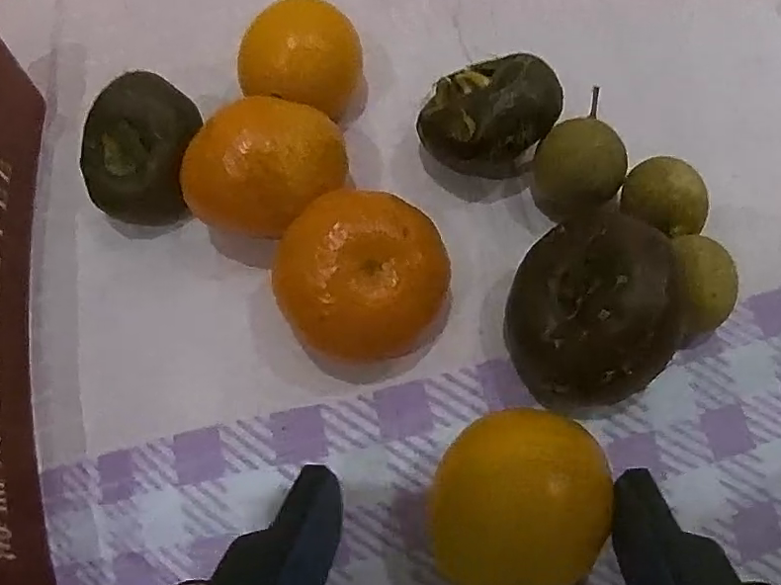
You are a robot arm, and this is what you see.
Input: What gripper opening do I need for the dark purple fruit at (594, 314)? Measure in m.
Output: 0.038
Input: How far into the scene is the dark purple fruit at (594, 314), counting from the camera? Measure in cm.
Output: 11.9
